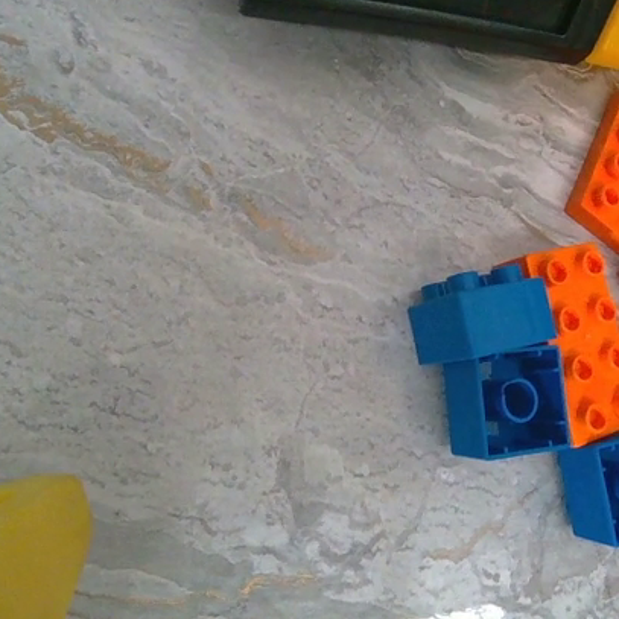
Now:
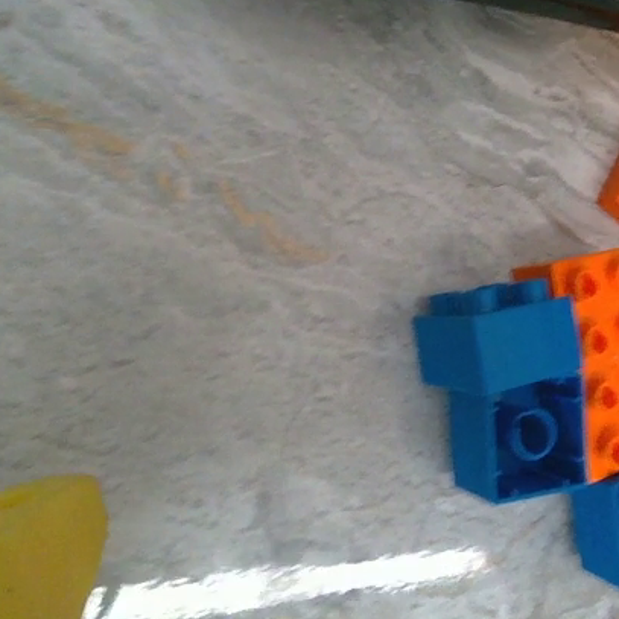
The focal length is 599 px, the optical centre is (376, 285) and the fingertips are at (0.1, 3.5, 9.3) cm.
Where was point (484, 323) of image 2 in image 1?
[468, 297]
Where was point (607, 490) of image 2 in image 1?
[589, 453]
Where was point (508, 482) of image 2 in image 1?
[499, 442]
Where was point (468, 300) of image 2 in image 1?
[453, 282]
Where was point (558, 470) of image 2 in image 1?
[544, 435]
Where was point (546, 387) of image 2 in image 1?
[528, 361]
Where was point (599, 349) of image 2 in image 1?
[572, 327]
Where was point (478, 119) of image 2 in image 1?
[456, 141]
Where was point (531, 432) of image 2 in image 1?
[516, 398]
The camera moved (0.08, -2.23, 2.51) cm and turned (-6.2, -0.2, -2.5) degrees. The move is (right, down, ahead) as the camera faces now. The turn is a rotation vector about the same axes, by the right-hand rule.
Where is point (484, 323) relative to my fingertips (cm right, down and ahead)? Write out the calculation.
Same point in image 1: (468, 297)
Lens distortion: small
Corrected for the turn = (468, 297) rotated by (6.2, 0.2, 2.5) degrees = (471, 236)
Disparity in y = 236 - 323 = -87 px
Pixels from centre = 236 - 285 = -49 px
Depth = (focal length * move down - pixels from centre * move ahead) / disparity = (599 * (-2.23) - (-49) * 2.51) / (-87) = (-1335.77 - (-122.99)) / (-87) = -1212.78 / (-87) = 13.9 cm
Right of the camera = (x - centre x) * depth / focal length = (484 - 376) * 13.9 / 599 = 2.5 cm
Down from the camera = (y - centre y) * depth / focal length = (323 - 285) * 13.9 / 599 = 0.9 cm
From the fingertips = (right, down, depth) - fingertips = (2.5, 0.9, 13.9) - (0.1, 3.5, 9.3) = (2.4, -2.6, 4.6) cm
Between the fingers? no
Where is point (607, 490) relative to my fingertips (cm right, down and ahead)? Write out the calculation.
Same point in image 1: (589, 453)
Lens distortion: small
Corrected for the turn = (589, 453) rotated by (6.2, 0.2, 2.5) degrees = (580, 394)
Disparity in y = 394 - 490 = -96 px
Pixels from centre = 394 - 285 = 109 px
Depth = (focal length * move down - pixels from centre * move ahead) / disparity = (599 * (-2.23) - 109 * 2.51) / (-96) = (-1335.77 - 273.59) / (-96) = -1609.36 / (-96) = 16.8 cm
Right of the camera = (x - centre x) * depth / focal length = (607 - 376) * 16.8 / 599 = 6.5 cm
Down from the camera = (y - centre y) * depth / focal length = (490 - 285) * 16.8 / 599 = 5.7 cm
From the fingertips = (right, down, depth) - fingertips = (6.5, 5.7, 16.8) - (0.1, 3.5, 9.3) = (6.4, 2.2, 7.5) cm
Between the fingers? no
